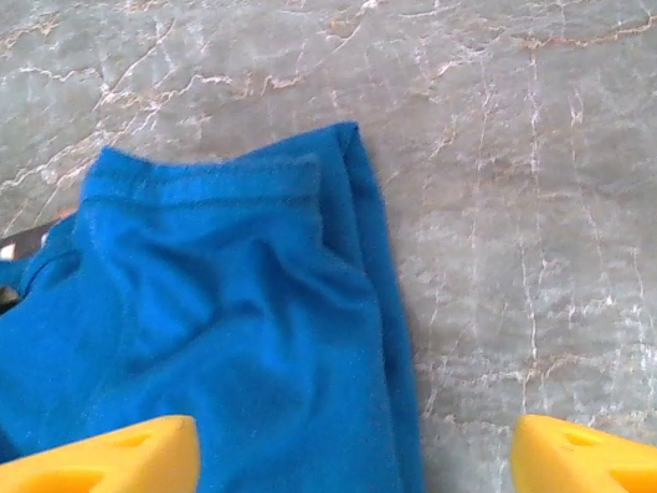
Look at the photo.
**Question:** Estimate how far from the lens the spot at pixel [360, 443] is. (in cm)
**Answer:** Approximately 12.7 centimeters.

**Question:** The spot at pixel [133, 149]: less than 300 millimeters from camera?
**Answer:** yes

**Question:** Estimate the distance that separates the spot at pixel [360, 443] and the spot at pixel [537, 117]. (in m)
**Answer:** Roughly 0.112 meters.

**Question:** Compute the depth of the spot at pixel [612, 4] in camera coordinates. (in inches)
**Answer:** It's about 5.7 inches away.

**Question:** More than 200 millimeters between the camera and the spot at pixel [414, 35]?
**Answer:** no

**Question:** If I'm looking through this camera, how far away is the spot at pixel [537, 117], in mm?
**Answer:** Roughly 151 millimeters.

